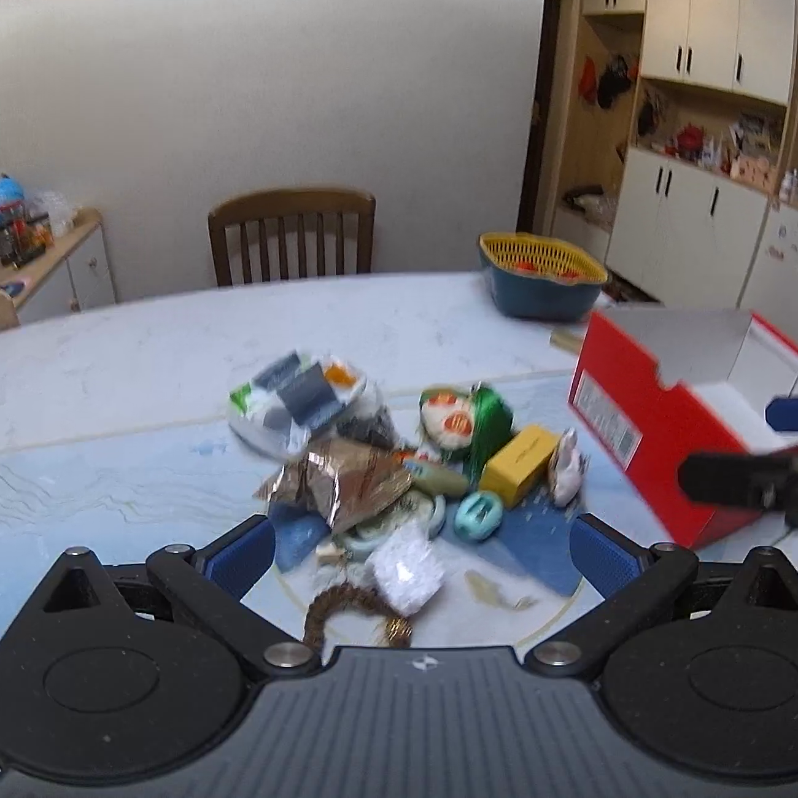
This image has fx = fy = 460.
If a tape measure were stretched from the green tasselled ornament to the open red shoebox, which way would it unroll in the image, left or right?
Right.
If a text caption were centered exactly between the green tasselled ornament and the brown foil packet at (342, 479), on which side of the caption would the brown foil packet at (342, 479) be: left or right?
Left.
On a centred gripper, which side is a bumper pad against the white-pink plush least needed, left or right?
Left.
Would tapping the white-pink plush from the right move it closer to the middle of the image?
Yes.
